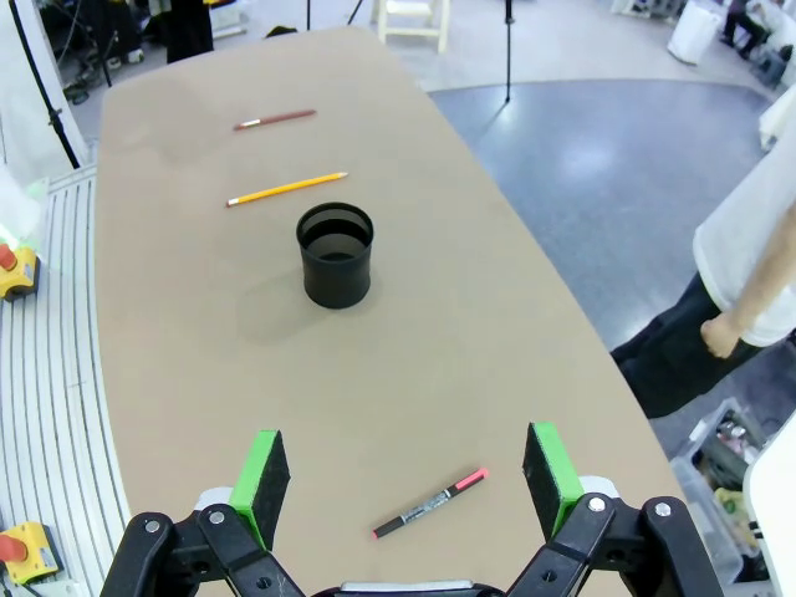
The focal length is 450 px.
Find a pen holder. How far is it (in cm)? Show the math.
Location: (336, 230)
Endpoints: (334, 203), (334, 307)
Apparent span = 307 - 203 = 104 px
Physical span: about 12.2 cm
Depth = focal length * physical span / apparent span = 450 * 12.2 / 104 = 52.8 cm
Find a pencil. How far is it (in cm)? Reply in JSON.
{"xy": [338, 174], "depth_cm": 63.9}
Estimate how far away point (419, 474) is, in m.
0.454
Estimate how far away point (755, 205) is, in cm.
61.5
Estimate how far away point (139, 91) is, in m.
0.725
